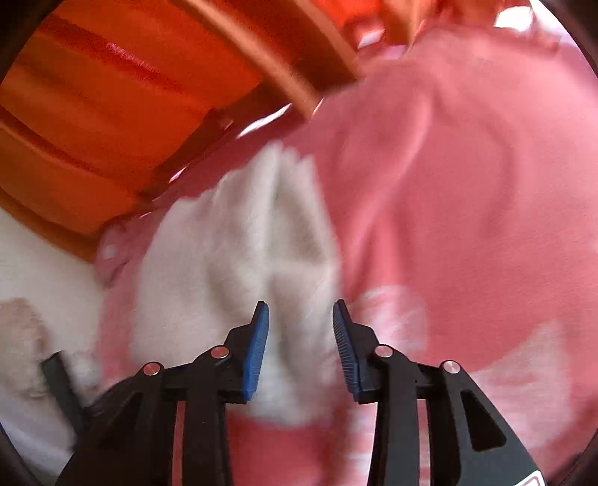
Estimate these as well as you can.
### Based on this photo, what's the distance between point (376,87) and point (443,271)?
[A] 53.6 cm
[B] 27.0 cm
B

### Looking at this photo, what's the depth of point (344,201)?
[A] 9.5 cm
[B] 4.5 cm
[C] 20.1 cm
C

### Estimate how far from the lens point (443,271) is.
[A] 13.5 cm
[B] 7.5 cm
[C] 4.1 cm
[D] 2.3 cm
A

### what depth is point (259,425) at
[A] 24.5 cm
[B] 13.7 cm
B

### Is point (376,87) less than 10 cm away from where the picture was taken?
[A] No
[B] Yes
A

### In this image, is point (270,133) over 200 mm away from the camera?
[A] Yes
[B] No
A

